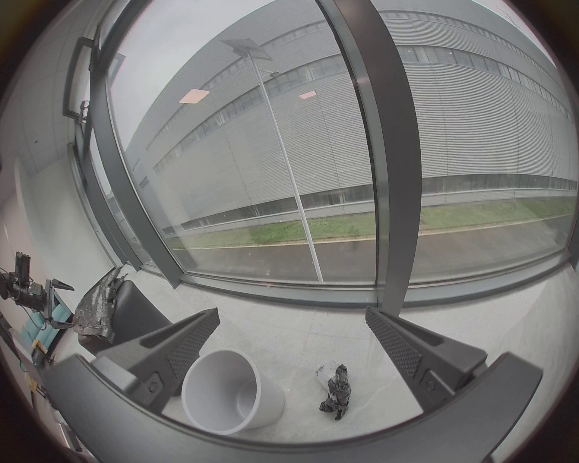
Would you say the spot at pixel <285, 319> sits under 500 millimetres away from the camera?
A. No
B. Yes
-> A
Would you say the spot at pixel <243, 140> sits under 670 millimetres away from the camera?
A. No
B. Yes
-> B
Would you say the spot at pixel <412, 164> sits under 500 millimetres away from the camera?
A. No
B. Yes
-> B
